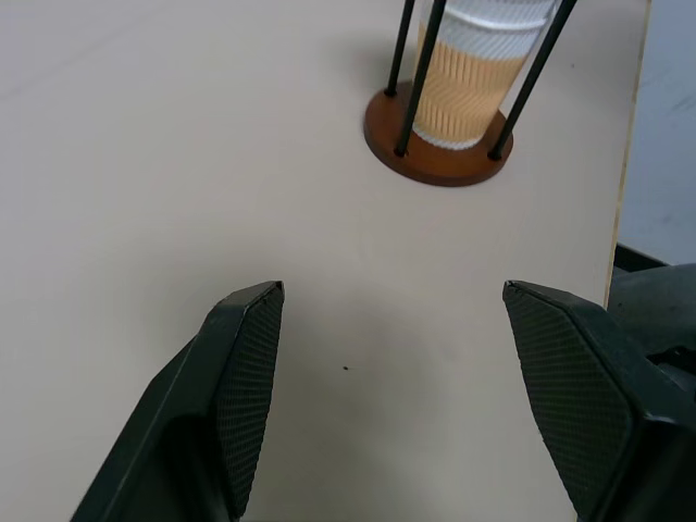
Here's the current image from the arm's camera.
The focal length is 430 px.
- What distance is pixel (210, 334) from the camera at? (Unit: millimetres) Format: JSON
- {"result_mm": 72}
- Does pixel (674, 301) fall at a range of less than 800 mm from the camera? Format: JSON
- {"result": true}
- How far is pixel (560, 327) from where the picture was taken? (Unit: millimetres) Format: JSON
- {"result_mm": 77}
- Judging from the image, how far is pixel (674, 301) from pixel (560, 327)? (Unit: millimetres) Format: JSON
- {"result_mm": 441}
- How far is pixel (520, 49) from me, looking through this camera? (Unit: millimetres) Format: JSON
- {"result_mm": 224}
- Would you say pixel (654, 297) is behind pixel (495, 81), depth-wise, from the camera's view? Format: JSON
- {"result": true}
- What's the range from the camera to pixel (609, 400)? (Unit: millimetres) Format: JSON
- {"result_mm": 62}
